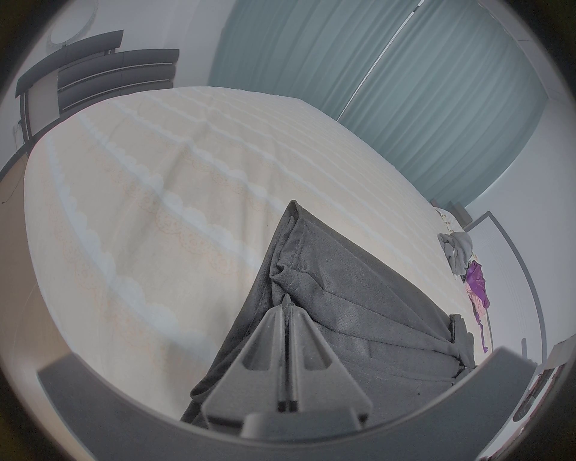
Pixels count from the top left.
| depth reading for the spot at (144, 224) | 0.097 m. |
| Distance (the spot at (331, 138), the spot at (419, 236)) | 0.428 m. |
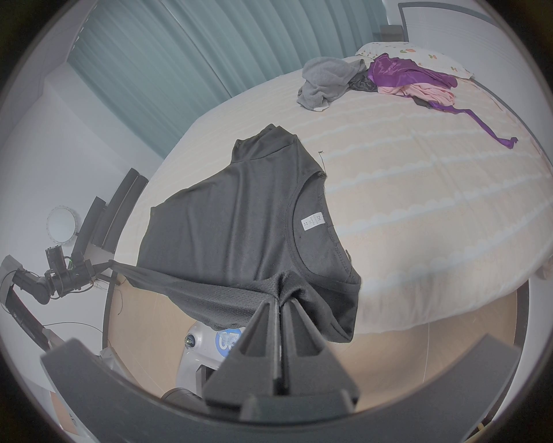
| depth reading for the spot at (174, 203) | 0.424 m. |
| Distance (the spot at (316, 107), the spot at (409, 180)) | 0.328 m. |
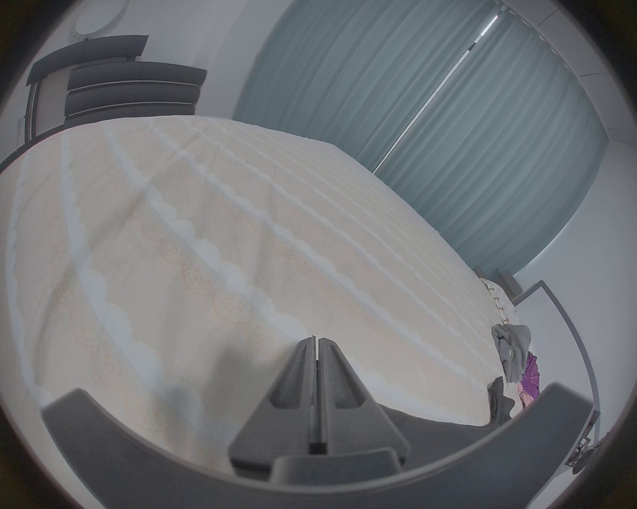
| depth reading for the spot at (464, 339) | 0.251 m. |
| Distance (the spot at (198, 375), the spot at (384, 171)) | 1.543 m. |
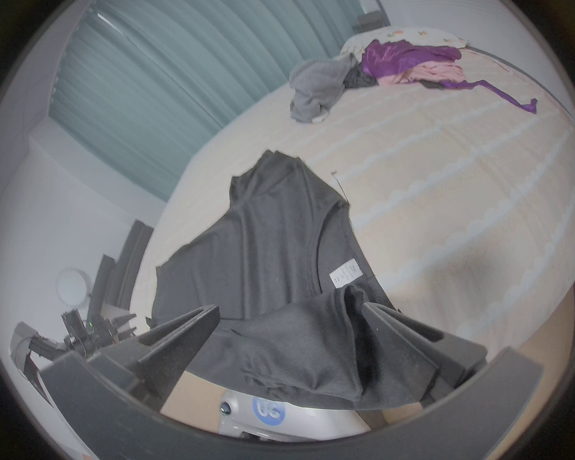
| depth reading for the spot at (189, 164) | 1.206 m. |
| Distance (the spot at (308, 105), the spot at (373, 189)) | 0.277 m. |
